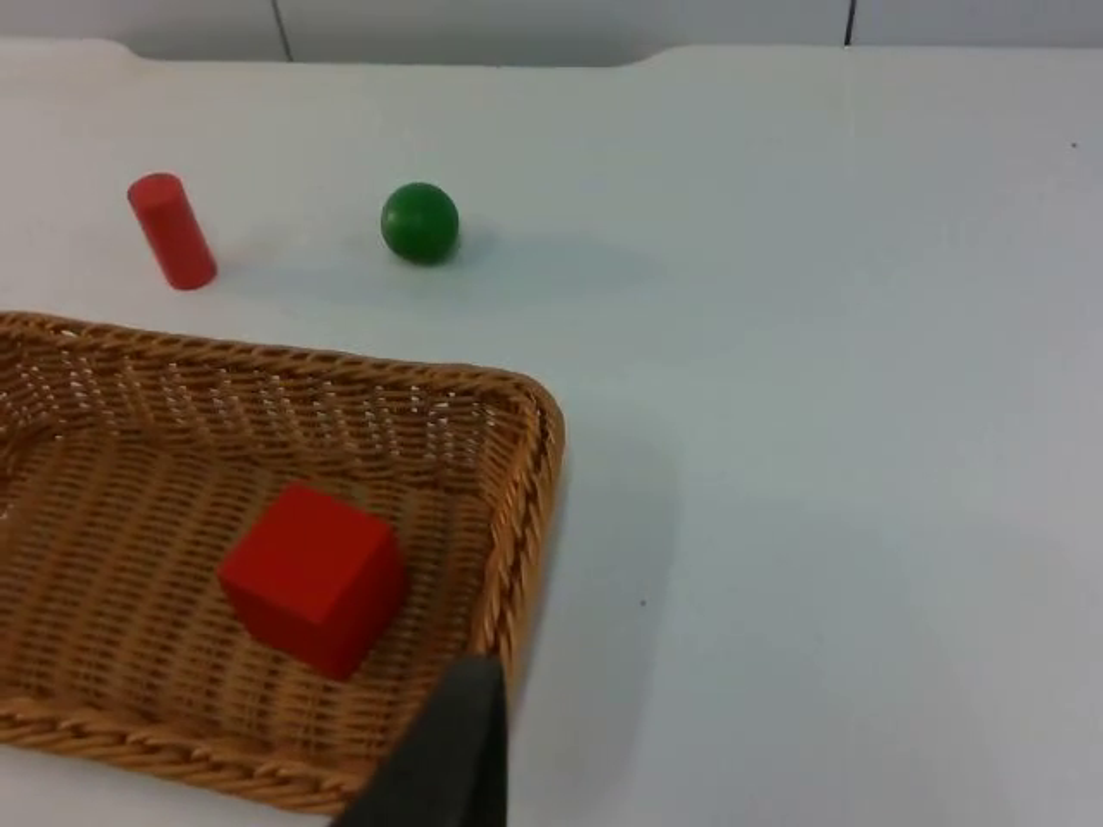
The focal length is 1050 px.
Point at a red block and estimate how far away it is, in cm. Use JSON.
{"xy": [312, 581], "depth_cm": 38.4}
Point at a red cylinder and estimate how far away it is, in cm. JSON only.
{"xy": [159, 198], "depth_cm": 56.0}
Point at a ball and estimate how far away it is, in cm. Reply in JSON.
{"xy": [419, 223], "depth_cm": 57.5}
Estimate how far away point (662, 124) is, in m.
0.679
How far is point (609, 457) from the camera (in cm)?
49.8
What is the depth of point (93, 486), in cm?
48.6
